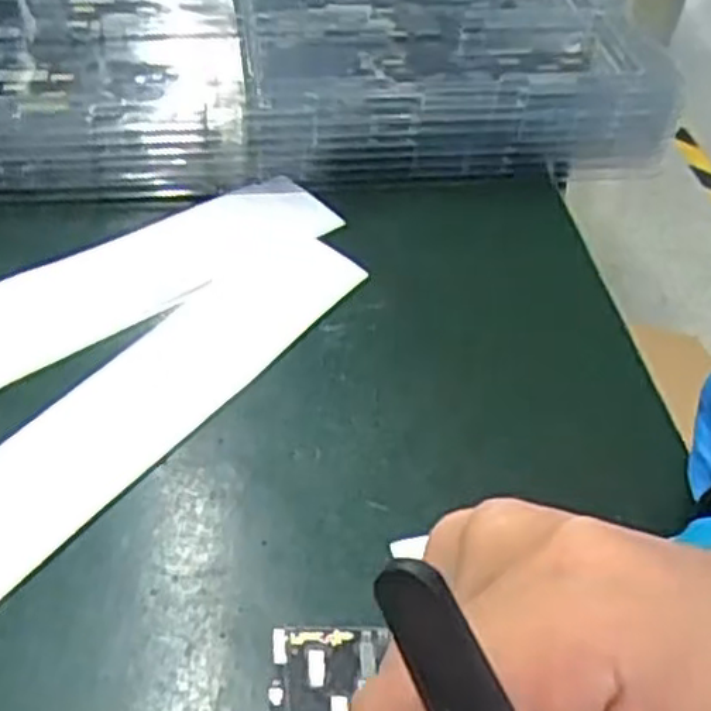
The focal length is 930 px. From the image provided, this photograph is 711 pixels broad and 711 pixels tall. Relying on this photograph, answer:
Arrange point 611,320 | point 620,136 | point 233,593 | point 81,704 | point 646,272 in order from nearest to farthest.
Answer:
point 81,704 → point 233,593 → point 611,320 → point 620,136 → point 646,272

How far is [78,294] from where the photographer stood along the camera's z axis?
0.39 metres

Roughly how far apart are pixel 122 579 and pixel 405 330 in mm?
159

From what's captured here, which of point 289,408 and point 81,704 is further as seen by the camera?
point 289,408

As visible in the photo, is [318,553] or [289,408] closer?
[318,553]

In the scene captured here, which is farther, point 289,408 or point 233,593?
point 289,408

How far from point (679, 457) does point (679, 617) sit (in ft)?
0.71

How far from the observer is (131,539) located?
1.017 ft

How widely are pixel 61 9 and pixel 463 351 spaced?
30.3 cm

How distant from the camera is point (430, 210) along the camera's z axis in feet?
1.47

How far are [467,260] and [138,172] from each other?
0.524 feet

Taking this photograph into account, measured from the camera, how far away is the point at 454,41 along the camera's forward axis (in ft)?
1.64

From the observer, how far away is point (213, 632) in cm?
29.1

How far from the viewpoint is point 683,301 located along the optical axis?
4.861 feet

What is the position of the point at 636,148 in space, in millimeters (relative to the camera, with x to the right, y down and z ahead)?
(139, -102, 471)

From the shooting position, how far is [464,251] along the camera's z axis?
0.44m

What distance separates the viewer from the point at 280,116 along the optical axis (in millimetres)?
432

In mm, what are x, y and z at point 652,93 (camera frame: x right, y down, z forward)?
(142, -125, 456)

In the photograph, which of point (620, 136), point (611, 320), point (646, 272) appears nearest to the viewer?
point (611, 320)

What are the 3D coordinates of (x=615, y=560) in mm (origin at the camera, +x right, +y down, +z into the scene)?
(40, 32, 149)

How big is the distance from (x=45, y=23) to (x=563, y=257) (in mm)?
297

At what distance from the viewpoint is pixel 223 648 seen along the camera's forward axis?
0.29 metres
